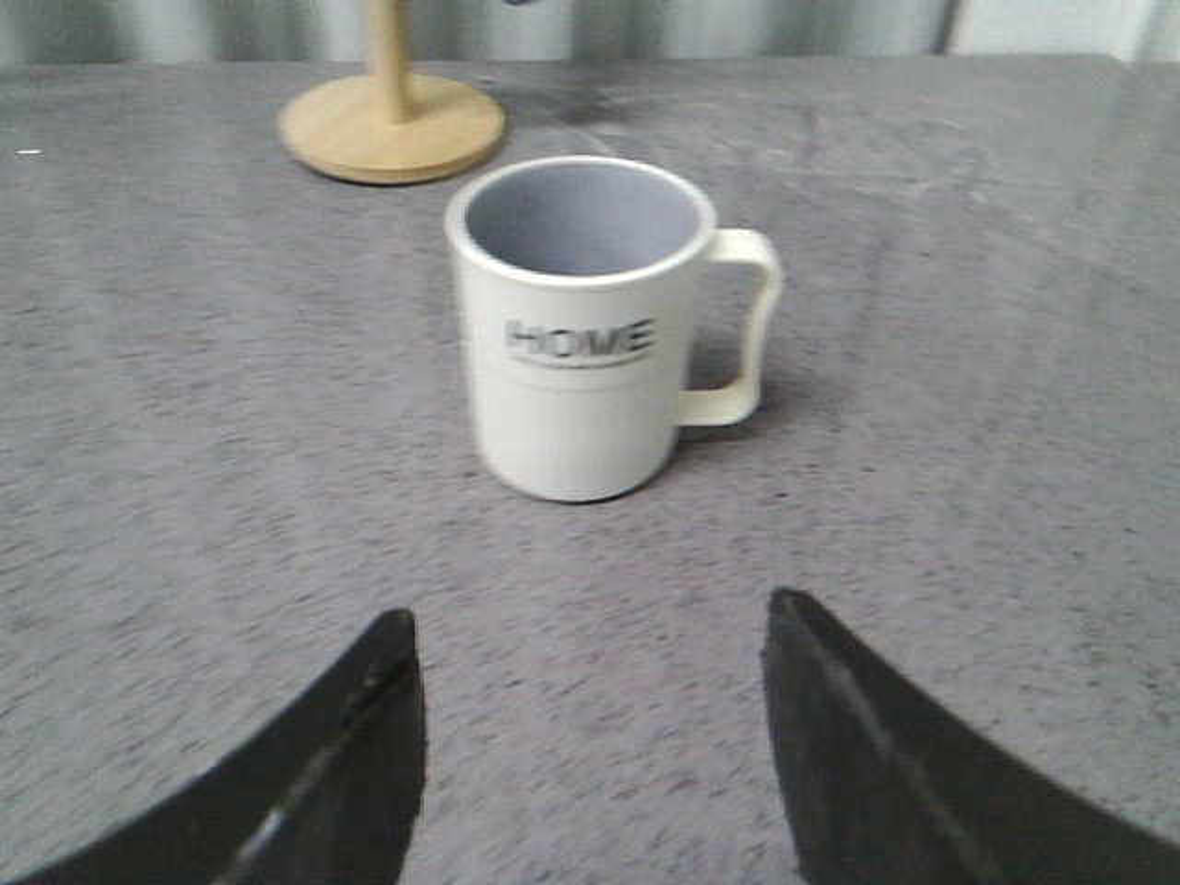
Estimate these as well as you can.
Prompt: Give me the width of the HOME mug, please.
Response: 107 mm

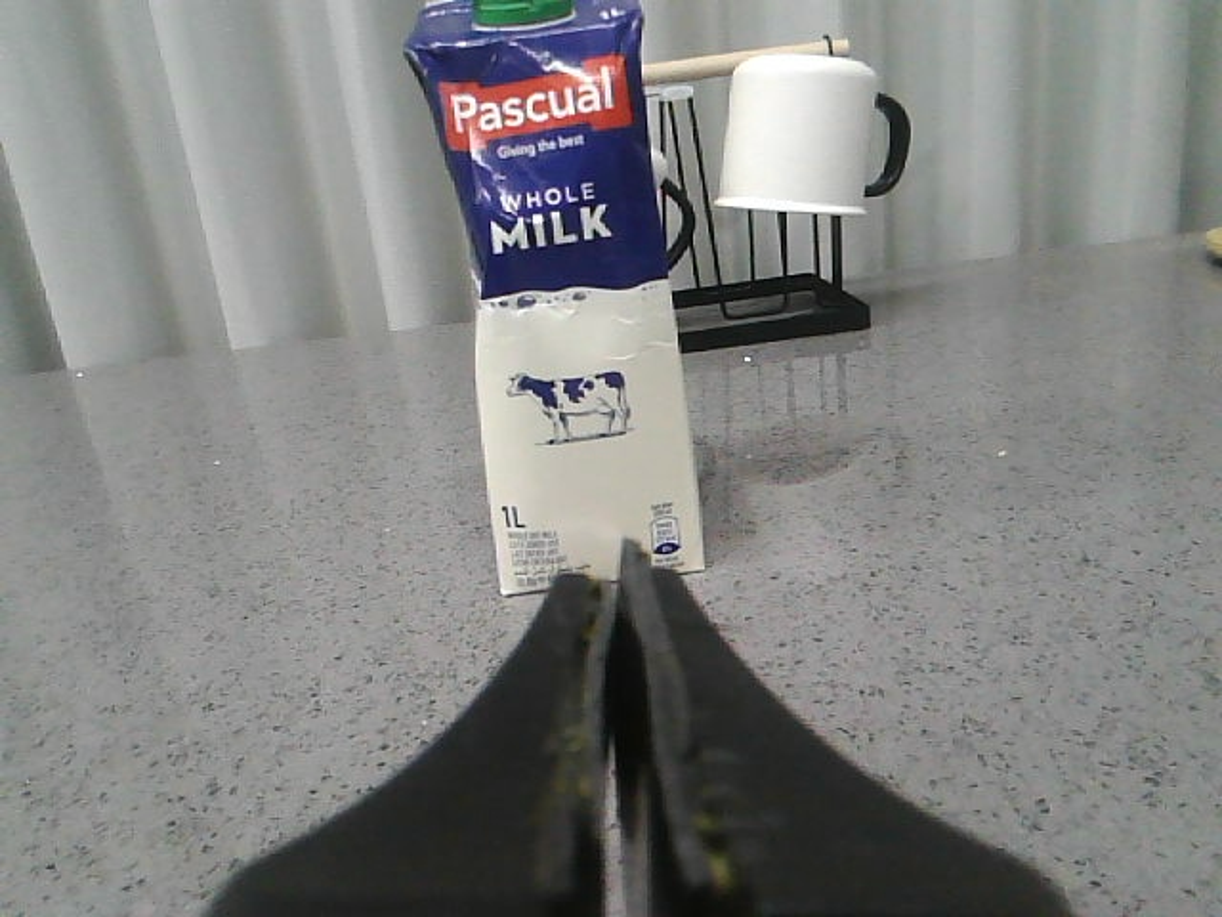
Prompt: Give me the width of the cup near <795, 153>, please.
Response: 85 mm

